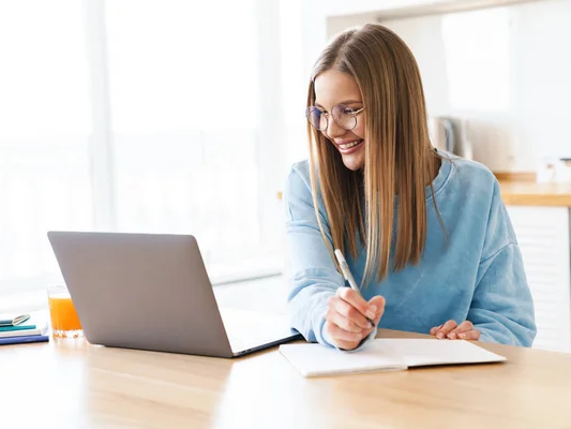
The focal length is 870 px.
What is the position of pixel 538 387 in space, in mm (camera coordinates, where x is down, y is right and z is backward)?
(239, 349, -1207)

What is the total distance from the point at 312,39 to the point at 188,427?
300 centimetres

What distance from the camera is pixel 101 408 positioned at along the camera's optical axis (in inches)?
46.9

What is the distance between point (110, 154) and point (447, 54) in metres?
1.52

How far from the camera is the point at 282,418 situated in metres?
1.11

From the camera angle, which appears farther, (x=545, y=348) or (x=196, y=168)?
(x=196, y=168)

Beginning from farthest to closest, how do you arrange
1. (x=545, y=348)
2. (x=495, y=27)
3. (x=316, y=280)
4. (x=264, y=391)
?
1. (x=495, y=27)
2. (x=545, y=348)
3. (x=316, y=280)
4. (x=264, y=391)

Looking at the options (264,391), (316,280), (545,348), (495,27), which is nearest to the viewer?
(264,391)

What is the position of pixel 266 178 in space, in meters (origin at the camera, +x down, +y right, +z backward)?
(-0.18, -0.10, -4.29)

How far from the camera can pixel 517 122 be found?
364 cm

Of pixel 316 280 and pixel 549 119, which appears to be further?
pixel 549 119

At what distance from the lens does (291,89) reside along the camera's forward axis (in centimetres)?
436

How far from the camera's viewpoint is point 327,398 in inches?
46.8

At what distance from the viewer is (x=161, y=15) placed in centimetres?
374

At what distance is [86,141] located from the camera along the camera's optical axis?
3.42 m

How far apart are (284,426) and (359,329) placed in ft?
1.09

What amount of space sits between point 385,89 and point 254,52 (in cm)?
260

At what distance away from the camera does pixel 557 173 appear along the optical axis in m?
3.46

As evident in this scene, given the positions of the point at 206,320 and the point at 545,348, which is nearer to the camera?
the point at 206,320

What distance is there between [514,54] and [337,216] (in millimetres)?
2127

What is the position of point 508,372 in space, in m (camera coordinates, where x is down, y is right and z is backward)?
(0.23, 0.33, -1.29)

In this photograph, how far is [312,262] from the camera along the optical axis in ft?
5.50

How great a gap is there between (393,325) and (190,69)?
7.71 feet
